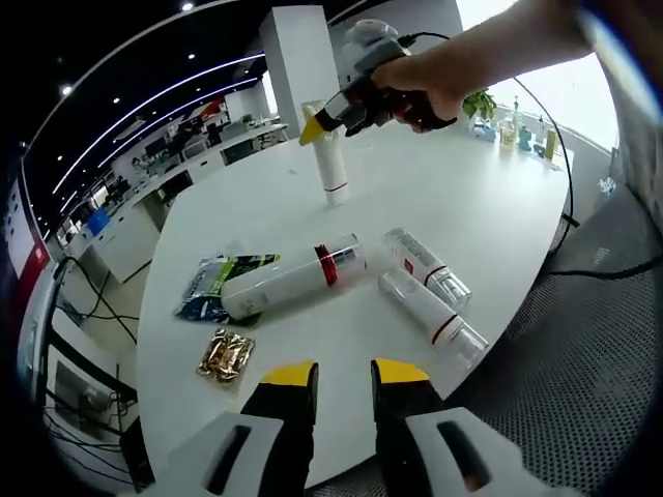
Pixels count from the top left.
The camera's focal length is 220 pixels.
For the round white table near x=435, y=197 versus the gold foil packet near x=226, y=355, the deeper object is the round white table.
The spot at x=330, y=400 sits 0.156 m from the camera.
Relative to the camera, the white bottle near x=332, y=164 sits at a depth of 0.320 m.
